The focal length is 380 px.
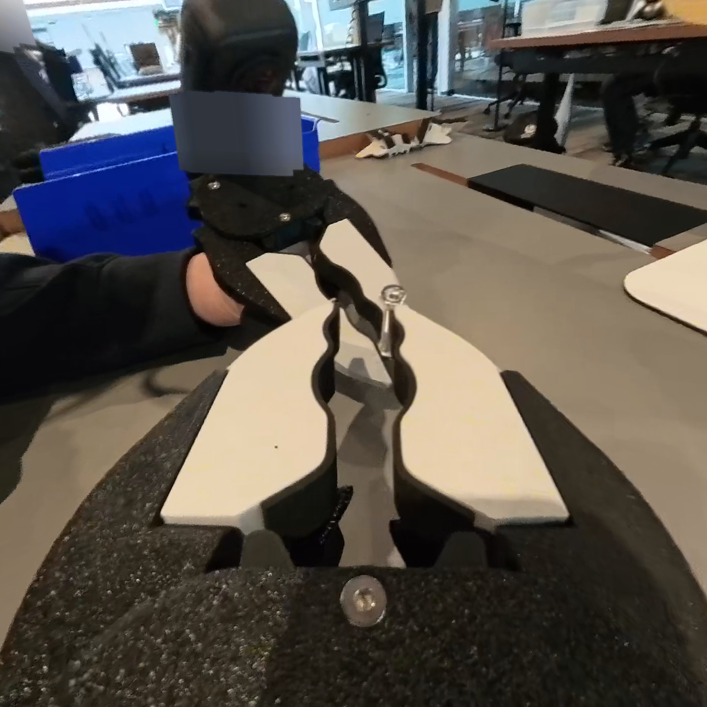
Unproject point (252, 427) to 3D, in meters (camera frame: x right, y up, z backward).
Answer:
(-0.020, -0.015, -0.080)

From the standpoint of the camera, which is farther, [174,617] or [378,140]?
[378,140]

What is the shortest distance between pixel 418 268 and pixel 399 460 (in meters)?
0.29

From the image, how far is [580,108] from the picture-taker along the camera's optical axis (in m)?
3.73

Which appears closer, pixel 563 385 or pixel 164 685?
pixel 164 685

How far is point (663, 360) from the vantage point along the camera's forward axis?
0.22 metres

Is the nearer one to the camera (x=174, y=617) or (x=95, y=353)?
(x=174, y=617)

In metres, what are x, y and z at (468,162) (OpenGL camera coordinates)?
(0.174, 0.289, -0.558)

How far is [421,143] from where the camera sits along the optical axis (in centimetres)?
63.3

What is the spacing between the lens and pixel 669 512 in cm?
15.6

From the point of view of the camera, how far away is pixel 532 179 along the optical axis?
1.529 feet

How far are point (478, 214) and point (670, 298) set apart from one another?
0.21m

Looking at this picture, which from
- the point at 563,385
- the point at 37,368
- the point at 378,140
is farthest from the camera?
the point at 378,140

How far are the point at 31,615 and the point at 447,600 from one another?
0.180ft

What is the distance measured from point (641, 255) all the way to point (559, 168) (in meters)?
0.25

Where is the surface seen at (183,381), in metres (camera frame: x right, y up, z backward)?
(-0.114, -0.018, -0.264)

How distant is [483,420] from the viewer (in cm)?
8.0

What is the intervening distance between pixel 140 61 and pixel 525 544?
538.9cm

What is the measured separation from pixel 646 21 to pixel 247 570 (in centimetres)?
223.4

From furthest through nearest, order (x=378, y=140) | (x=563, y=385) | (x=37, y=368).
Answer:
(x=378, y=140), (x=37, y=368), (x=563, y=385)

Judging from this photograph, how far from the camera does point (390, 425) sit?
21.0cm

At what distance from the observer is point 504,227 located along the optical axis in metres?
0.38

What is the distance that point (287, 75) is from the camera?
0.17 meters
